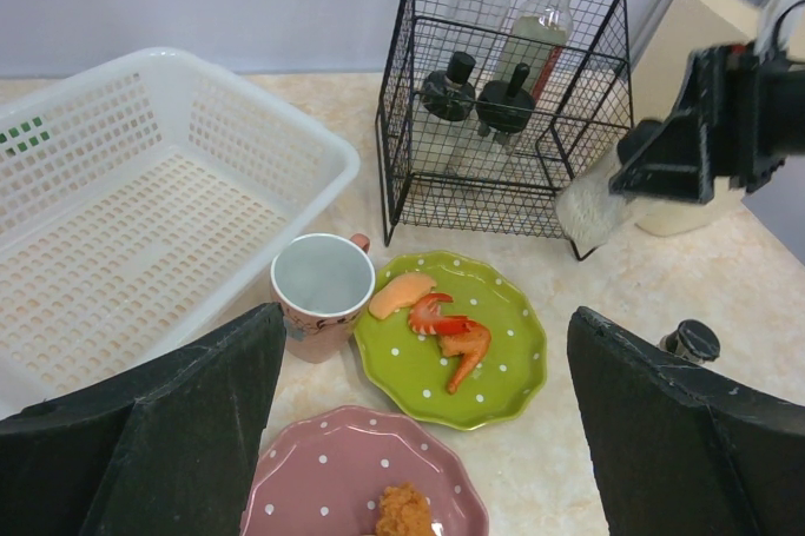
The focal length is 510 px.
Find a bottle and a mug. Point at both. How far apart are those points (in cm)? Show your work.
Bottle: at (542, 26), depth ≈ 54.5 cm
Mug: at (319, 270), depth ≈ 44.5 cm
Gap in the image plane ≈ 33.9 cm
Depth gap = 54.5 - 44.5 = 10.0 cm
Straight-line distance = sqrt(gap in the image plane^2 + depth gap^2) = sqrt(33.9^2 + 10.0^2) = 35.3 cm
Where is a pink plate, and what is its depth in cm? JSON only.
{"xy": [355, 450], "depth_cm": 41.4}
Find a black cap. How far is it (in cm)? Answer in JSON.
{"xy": [462, 61], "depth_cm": 50.9}
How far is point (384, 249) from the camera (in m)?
0.57
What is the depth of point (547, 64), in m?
0.57
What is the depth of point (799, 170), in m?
0.80
